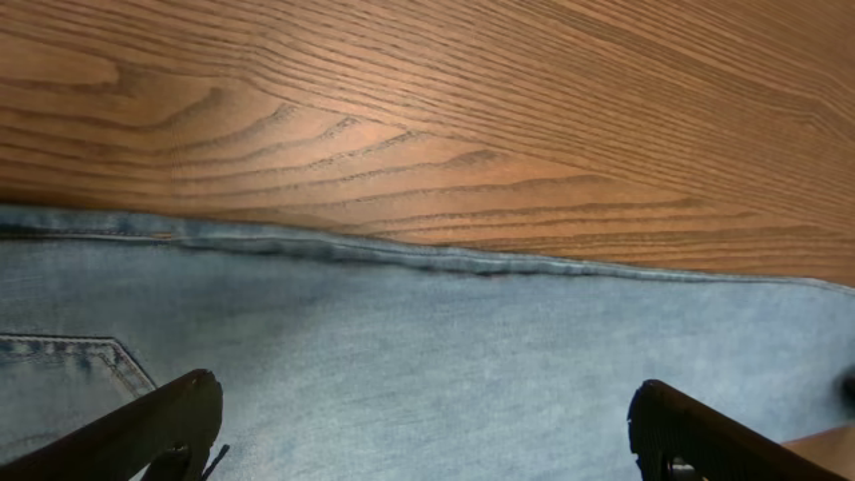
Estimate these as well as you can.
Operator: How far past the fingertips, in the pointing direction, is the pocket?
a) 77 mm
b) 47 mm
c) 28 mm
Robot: a
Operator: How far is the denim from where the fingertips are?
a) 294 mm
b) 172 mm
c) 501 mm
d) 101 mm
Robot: b
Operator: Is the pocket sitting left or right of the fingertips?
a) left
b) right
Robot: a
